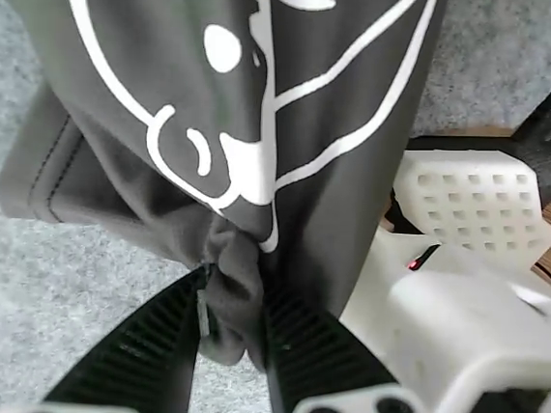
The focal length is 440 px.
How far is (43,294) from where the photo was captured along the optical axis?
0.168 m

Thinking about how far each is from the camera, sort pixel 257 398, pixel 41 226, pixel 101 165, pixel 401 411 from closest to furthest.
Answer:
pixel 401 411 → pixel 101 165 → pixel 41 226 → pixel 257 398

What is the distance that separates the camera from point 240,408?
0.713 feet

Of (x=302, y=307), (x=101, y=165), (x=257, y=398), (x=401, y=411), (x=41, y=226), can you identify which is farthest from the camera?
(x=257, y=398)

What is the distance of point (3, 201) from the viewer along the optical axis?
0.469 ft

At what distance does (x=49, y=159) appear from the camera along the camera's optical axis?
132 mm

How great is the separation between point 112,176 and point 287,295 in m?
0.063

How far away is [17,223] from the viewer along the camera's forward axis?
5.99 inches

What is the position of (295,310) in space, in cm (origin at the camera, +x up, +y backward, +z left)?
(-2.6, -11.0, -0.5)

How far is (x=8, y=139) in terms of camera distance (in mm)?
139

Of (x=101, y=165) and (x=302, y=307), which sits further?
(x=101, y=165)

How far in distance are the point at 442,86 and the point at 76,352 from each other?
0.179 metres

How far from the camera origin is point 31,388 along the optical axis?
19.0 centimetres

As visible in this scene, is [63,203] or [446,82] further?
[446,82]

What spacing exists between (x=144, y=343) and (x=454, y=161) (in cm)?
11.4

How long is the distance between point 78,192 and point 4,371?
103 mm

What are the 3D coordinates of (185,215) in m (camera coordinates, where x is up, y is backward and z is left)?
(-0.003, -0.139, 0.029)

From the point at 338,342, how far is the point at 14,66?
122mm

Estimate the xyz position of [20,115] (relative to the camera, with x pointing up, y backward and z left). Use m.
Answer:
(0.029, -0.136, 0.081)

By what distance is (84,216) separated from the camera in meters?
0.138

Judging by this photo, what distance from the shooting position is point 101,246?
0.163 m

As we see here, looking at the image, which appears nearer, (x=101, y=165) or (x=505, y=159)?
(x=101, y=165)

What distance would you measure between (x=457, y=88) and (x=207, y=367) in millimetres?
154
